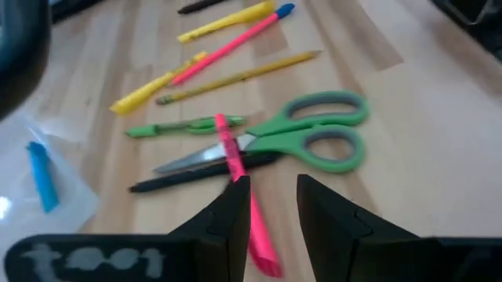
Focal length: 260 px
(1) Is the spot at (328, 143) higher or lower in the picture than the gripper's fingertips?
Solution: higher
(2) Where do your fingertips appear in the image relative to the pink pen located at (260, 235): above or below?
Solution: above
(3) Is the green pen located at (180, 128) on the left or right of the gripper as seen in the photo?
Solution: left
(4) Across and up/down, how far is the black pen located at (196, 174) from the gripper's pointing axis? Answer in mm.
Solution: 59 mm to the left and 44 mm down
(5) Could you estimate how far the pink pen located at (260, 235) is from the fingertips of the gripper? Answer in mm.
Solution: ~75 mm
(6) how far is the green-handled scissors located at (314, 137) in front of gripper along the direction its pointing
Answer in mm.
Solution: ~96 mm
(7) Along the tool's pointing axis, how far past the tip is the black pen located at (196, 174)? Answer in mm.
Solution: ~100 mm
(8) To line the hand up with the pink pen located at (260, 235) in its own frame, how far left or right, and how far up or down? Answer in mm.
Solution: 5 mm to the left and 61 mm down
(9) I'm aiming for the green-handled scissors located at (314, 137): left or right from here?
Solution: right
